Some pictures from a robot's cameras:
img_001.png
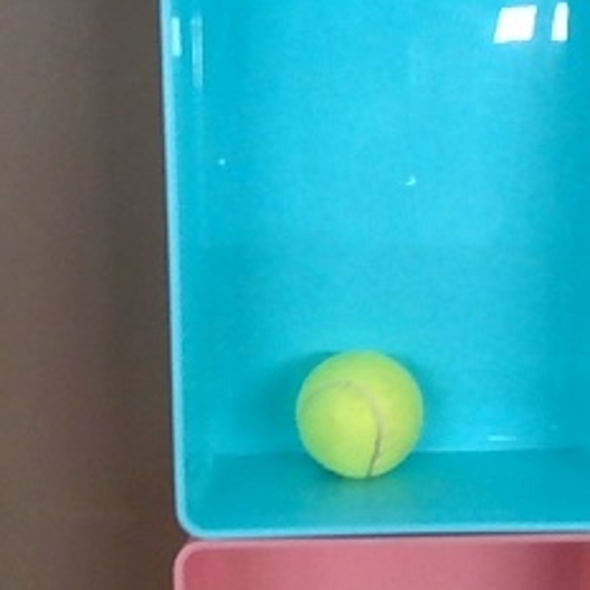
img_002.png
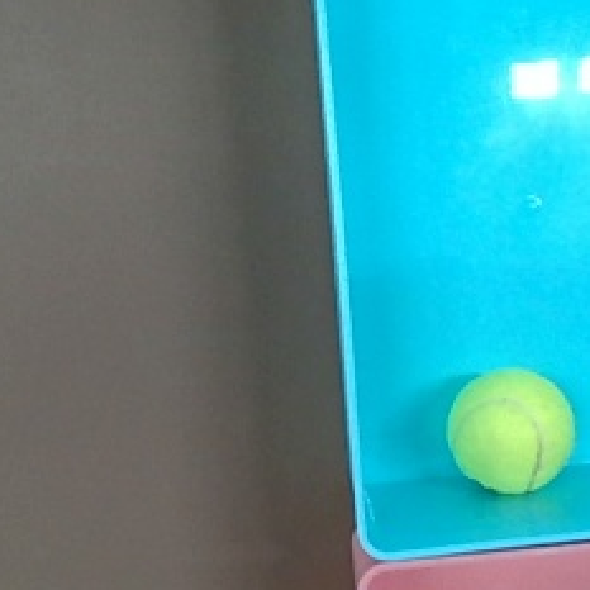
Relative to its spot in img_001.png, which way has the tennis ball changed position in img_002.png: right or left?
right

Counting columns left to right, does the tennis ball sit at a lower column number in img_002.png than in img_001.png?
no

